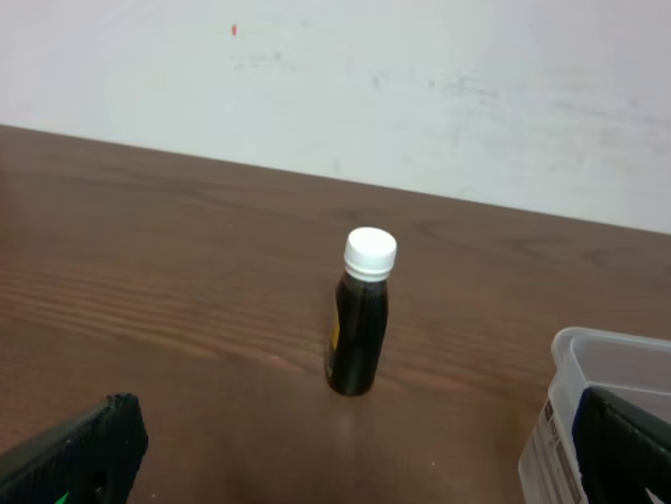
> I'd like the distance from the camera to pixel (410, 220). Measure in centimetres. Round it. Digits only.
55
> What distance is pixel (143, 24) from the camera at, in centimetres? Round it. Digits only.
56
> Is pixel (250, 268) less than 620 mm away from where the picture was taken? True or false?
true
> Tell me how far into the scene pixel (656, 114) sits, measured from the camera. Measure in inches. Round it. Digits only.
21
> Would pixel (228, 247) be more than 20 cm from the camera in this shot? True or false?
true
